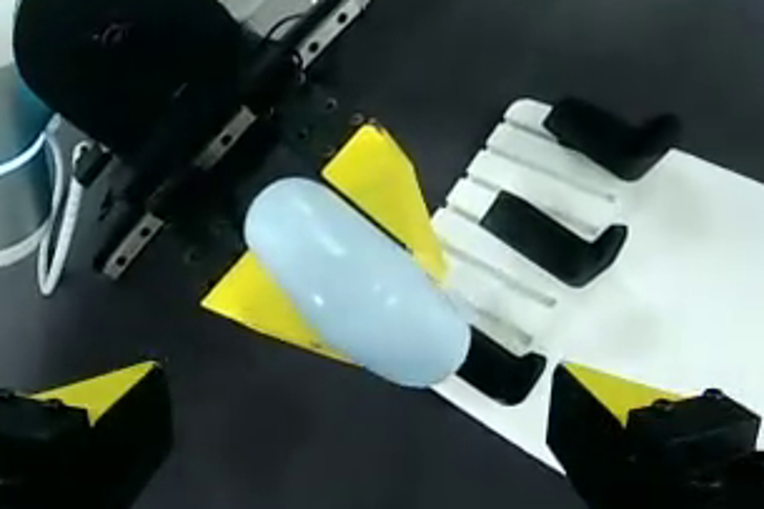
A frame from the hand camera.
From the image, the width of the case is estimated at 2.3 centimeters.
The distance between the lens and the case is 9.9 centimeters.
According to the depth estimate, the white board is 18.2 centimeters from the camera.
